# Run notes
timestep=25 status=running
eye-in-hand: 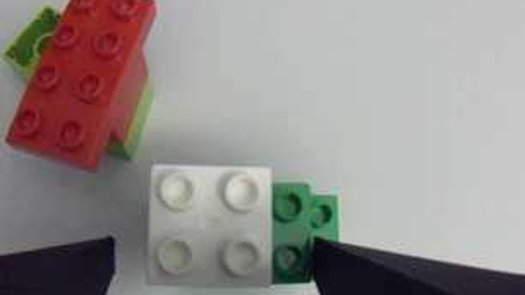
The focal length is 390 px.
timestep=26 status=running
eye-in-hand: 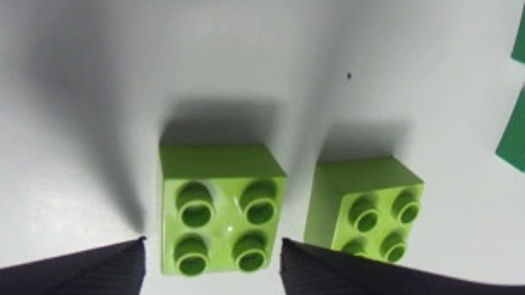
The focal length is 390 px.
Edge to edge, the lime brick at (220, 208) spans one inch.
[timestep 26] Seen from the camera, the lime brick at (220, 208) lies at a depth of four inches.
